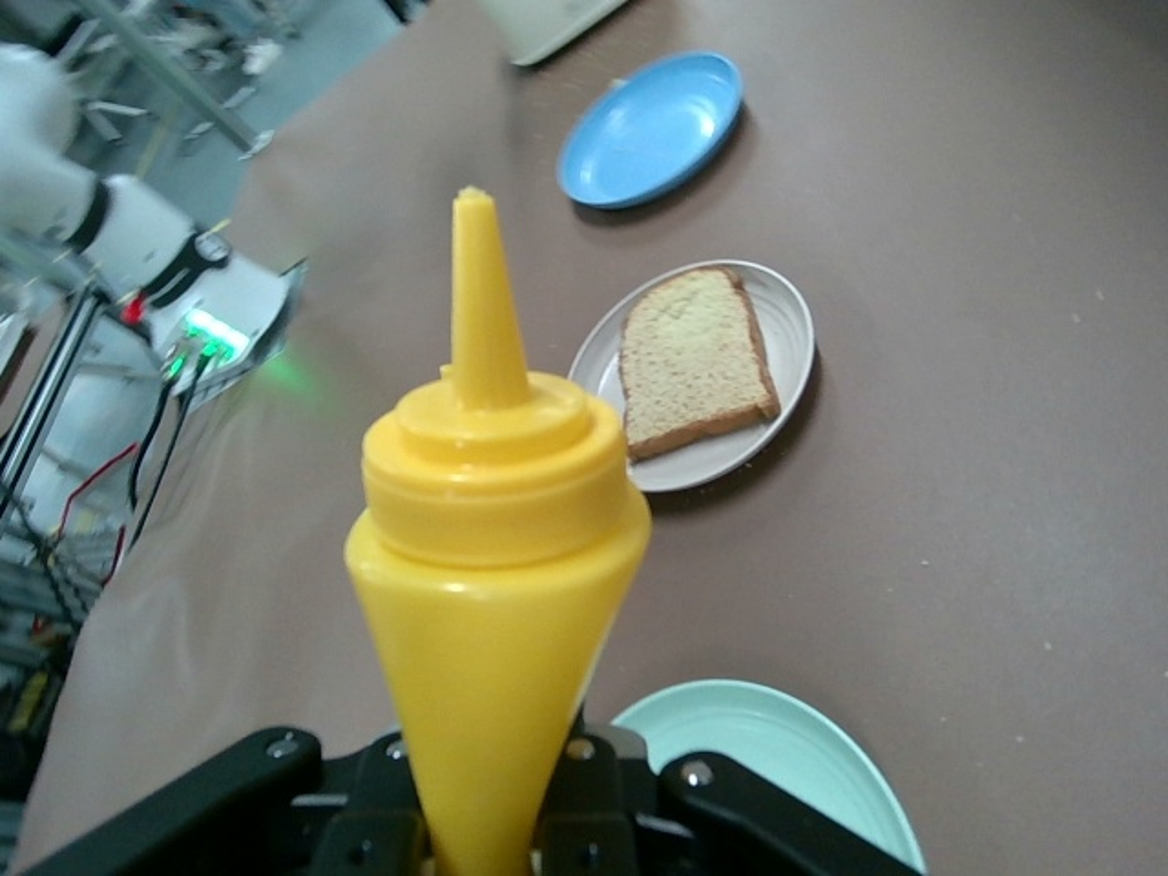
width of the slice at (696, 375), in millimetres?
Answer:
109 mm.
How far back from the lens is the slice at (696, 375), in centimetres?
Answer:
51 cm.
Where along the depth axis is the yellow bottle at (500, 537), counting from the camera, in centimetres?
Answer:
9 cm.
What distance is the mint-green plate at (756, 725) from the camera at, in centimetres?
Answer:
38 cm.
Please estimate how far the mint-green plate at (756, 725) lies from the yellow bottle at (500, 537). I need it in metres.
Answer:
0.34 m.
